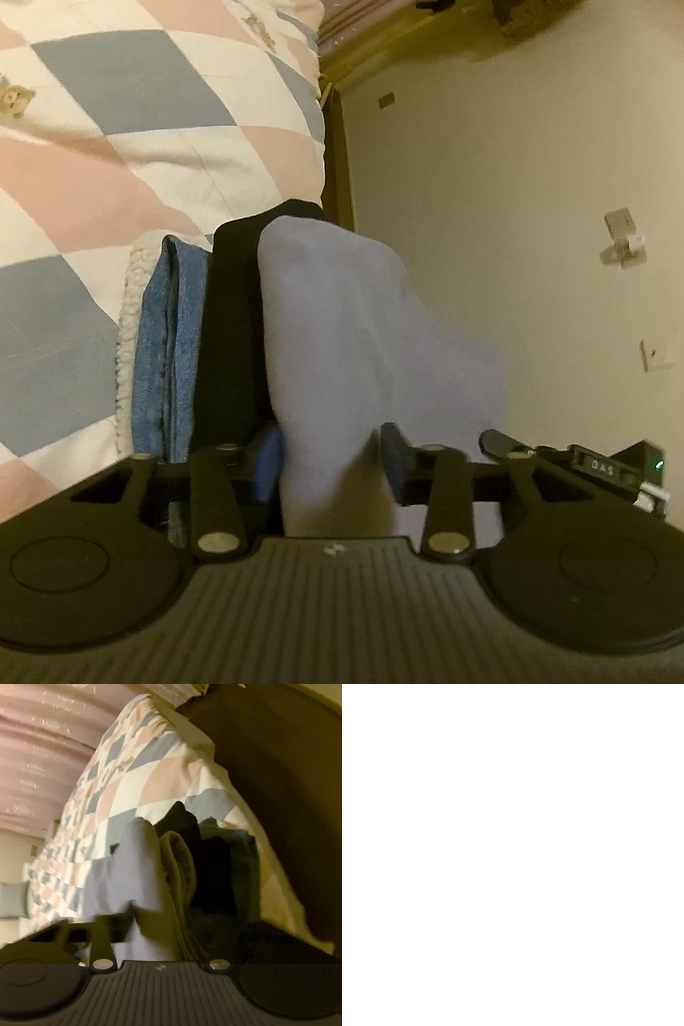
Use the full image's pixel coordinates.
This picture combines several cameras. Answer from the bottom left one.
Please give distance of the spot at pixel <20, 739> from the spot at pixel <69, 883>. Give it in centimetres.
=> 149
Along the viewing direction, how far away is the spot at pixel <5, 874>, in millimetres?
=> 1739
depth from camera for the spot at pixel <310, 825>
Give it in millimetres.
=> 706
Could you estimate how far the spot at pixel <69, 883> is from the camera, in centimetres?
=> 98
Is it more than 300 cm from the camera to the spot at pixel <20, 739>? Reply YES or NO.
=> NO
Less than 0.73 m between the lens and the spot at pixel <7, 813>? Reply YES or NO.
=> NO
